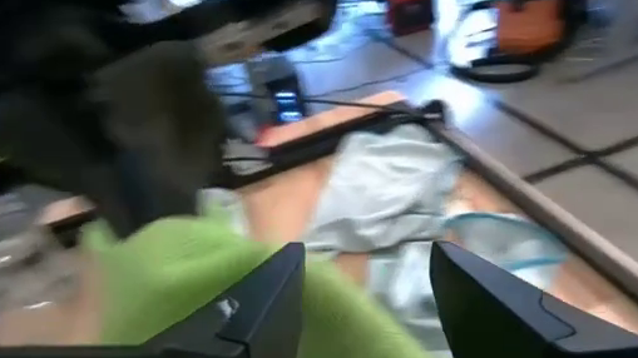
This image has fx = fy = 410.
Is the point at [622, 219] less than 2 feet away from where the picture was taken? No.
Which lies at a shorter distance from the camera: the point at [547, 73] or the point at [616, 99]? The point at [616, 99].
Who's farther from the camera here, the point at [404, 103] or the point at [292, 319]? The point at [404, 103].
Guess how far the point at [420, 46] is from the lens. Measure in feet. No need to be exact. Approx. 12 feet.
